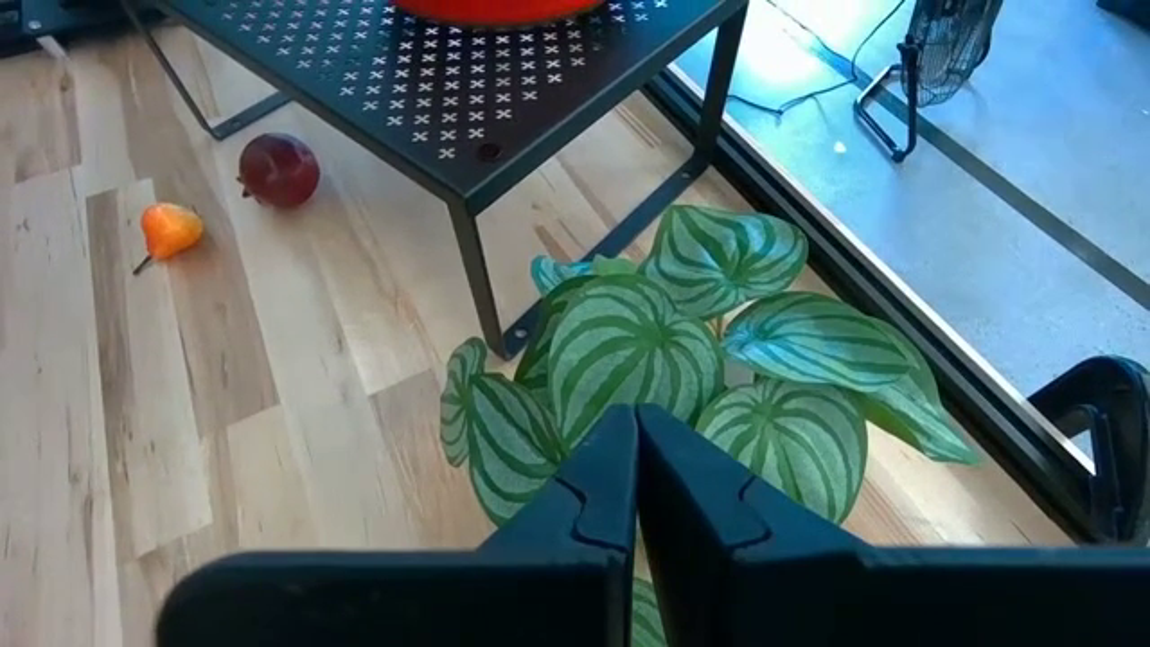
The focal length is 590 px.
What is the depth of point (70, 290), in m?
0.367
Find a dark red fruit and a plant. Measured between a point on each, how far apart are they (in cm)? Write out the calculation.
Dark red fruit: pixel (277, 178), depth ≈ 38.0 cm
Plant: pixel (636, 342), depth ≈ 18.6 cm
Gap in the image plane ≈ 24.1 cm
Depth gap = 38.0 - 18.6 = 19.4 cm
Total distance = √(gap in the image plane² + depth gap²) = √(24.1² + 19.4²) = 30.9 cm
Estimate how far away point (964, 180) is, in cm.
161.7
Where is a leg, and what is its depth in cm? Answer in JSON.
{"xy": [464, 225], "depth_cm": 23.7}
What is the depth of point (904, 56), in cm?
149.4
